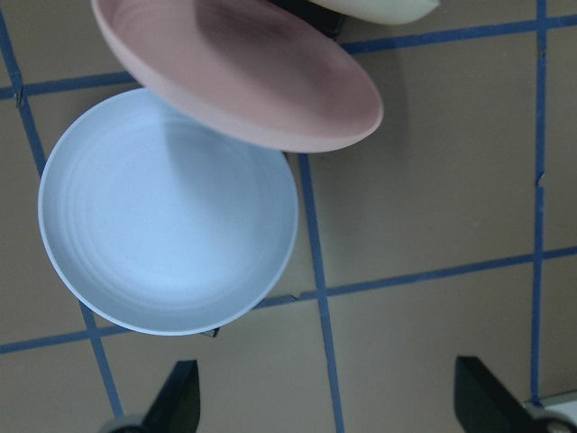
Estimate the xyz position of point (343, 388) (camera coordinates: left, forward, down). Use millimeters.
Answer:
(-59, 475, 193)

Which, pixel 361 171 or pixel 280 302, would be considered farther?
pixel 280 302

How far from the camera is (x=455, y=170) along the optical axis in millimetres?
421

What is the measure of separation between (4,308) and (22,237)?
77 mm

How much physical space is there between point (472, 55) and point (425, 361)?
0.328 m

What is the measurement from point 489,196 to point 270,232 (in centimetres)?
23.5

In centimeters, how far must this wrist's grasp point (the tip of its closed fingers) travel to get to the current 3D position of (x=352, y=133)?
14.6

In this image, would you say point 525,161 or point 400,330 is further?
point 400,330

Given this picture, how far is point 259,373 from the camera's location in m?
0.458

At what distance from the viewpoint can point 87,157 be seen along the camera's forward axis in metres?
0.338

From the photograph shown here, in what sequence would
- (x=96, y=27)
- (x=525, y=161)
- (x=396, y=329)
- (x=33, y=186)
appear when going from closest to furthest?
(x=96, y=27), (x=33, y=186), (x=525, y=161), (x=396, y=329)

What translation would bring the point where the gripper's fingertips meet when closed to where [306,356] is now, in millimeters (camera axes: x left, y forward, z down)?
(-4, 299, 95)

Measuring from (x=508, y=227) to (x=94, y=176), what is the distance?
0.410 metres

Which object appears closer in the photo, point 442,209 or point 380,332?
point 442,209

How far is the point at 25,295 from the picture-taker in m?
0.407

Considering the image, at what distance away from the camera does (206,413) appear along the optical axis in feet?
1.524

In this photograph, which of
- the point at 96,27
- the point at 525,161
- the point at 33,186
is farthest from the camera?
the point at 525,161

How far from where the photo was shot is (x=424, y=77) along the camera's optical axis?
0.394 metres

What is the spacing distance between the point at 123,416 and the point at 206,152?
304 millimetres

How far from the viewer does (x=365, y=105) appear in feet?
1.001

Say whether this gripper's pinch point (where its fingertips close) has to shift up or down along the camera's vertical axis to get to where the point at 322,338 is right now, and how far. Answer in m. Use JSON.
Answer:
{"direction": "down", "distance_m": 0.074}

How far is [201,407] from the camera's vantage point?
462 millimetres

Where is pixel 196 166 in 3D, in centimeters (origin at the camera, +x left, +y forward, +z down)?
(8.6, 37.8, -4.7)

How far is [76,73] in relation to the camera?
0.363 metres

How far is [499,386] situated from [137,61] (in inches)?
8.22

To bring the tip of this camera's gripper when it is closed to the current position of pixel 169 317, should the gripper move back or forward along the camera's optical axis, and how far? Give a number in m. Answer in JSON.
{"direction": "forward", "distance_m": 0.193}

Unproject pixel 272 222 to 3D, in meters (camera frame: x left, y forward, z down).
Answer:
(0.016, 0.373, 0.004)
